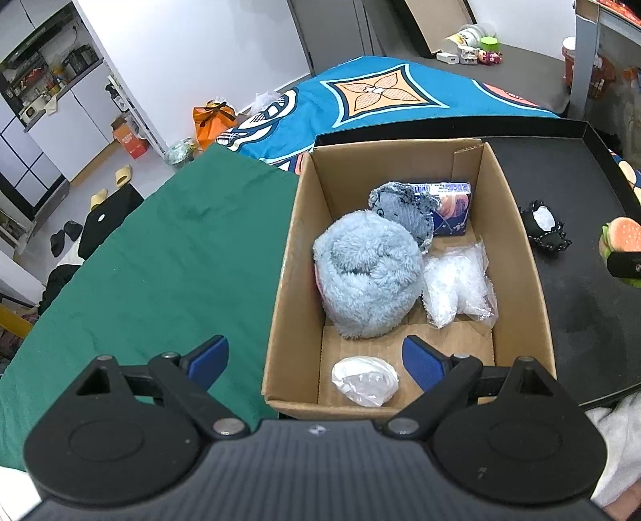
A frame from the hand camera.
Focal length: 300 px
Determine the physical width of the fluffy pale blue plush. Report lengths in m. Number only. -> 0.068
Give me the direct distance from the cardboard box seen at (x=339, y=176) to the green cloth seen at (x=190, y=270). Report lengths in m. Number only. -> 0.207
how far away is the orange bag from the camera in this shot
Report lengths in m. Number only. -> 1.062
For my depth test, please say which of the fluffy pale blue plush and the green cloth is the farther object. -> green cloth
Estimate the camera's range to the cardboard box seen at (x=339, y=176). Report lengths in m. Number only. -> 0.240
